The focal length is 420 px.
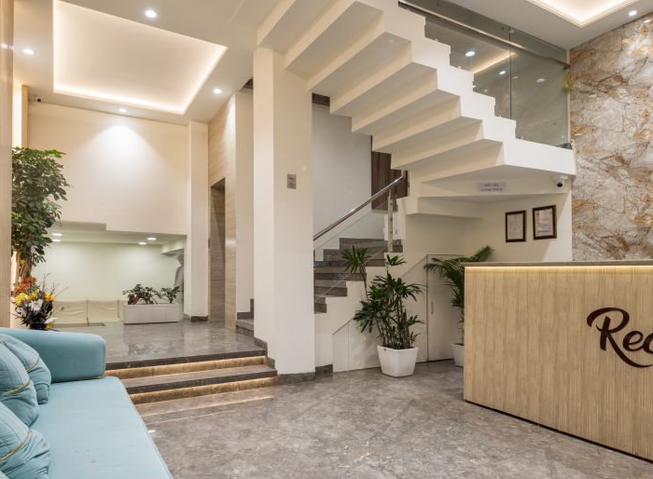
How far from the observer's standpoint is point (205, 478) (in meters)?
2.42

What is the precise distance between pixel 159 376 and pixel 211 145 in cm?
480

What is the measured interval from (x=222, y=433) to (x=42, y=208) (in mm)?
3203

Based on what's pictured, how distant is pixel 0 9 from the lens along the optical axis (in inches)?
130

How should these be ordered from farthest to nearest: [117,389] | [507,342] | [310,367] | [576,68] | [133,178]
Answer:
[133,178] → [576,68] → [310,367] → [507,342] → [117,389]

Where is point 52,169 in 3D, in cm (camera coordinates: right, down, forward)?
(-306, -78, 457)

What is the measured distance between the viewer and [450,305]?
6.26 m

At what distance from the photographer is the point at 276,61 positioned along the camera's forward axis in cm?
492

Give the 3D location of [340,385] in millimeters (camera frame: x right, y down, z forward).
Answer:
(142, 1612, 4601)

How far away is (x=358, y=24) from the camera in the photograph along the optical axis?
161 inches

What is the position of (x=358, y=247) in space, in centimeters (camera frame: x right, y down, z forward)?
(47, 13, 645)

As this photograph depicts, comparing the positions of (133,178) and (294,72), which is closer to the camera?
(294,72)

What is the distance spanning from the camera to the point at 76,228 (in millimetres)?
7434

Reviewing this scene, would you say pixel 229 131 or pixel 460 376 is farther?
pixel 229 131

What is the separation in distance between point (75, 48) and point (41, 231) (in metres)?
2.87

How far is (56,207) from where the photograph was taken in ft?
15.4

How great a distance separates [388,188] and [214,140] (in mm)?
3402

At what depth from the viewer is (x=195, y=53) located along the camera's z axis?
5.94 metres

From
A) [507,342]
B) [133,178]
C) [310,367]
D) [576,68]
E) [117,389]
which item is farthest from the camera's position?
[133,178]

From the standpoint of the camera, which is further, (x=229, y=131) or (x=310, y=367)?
(x=229, y=131)

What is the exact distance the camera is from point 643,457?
2.87 m

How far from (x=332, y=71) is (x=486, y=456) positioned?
3.77 meters

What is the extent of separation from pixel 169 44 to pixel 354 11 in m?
3.05
